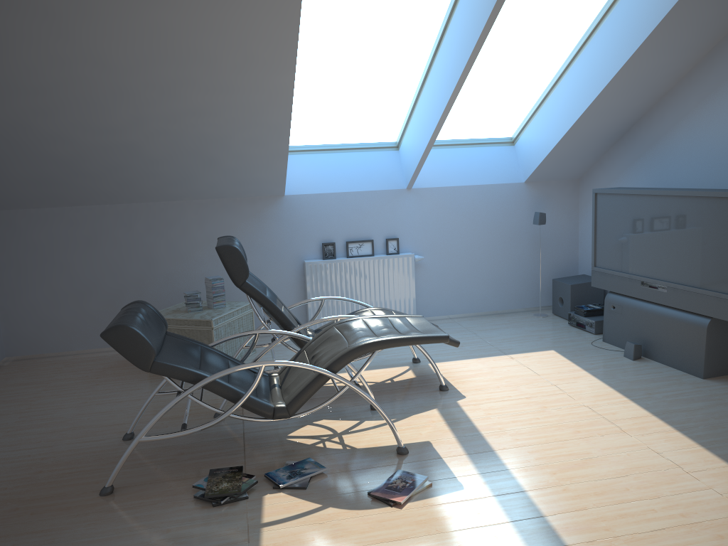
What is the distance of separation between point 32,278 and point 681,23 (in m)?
6.21

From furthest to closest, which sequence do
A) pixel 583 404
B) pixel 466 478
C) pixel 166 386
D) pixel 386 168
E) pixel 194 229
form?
pixel 386 168, pixel 194 229, pixel 166 386, pixel 583 404, pixel 466 478

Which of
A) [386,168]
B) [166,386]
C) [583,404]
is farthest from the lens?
[386,168]

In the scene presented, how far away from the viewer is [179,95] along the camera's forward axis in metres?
4.80

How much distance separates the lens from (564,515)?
3109 mm

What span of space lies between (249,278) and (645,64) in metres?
3.71

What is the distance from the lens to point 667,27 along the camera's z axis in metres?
4.82

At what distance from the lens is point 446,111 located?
5.53 m

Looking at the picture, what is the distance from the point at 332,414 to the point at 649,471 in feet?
6.84

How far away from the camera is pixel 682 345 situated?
5079mm

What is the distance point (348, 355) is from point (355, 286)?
3.10m

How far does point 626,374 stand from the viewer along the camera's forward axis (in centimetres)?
509

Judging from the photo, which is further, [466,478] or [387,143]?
[387,143]

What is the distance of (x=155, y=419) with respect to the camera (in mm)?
3522

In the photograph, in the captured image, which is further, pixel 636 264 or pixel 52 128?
pixel 636 264

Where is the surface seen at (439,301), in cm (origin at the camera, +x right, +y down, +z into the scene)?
(85, 33, 717)

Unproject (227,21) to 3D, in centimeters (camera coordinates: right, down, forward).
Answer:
(-89, -164, 412)

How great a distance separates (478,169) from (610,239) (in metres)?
1.82

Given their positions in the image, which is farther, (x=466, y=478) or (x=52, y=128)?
(x=52, y=128)

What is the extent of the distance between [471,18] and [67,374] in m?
4.66

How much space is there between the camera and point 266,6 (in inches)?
159

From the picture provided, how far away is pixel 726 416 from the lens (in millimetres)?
4173

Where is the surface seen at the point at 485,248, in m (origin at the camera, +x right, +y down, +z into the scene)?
(1.39, -0.28, 7.19)
